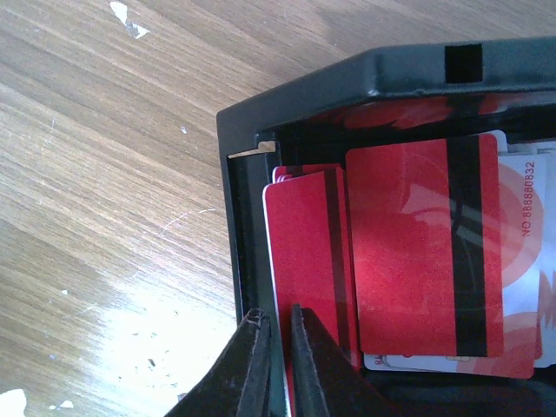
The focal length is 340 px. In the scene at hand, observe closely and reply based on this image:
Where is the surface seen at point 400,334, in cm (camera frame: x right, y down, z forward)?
(4.5, 4.6, 12.4)

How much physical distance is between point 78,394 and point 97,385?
0.035 feet

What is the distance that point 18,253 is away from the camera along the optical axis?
0.150m

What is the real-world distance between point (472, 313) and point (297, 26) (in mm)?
127

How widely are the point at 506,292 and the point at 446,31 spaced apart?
4.02 inches

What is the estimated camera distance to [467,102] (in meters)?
0.063

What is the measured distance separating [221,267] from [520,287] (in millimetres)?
113

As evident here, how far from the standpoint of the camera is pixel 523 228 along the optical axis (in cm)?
11.0

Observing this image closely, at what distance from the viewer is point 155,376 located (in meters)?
0.155

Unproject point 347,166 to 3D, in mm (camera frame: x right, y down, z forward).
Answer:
(24, -15, 119)

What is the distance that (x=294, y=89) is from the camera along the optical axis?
7.1 centimetres

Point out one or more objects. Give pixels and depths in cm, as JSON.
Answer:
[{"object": "tilted red card", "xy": [308, 252], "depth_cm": 9.7}]

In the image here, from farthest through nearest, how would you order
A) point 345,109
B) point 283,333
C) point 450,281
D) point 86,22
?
point 86,22 → point 450,281 → point 283,333 → point 345,109

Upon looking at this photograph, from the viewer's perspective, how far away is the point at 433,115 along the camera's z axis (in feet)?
0.260

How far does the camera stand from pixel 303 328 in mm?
77

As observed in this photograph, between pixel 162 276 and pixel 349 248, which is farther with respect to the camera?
pixel 162 276

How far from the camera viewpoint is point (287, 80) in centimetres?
13.9

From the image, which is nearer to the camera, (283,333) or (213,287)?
(283,333)
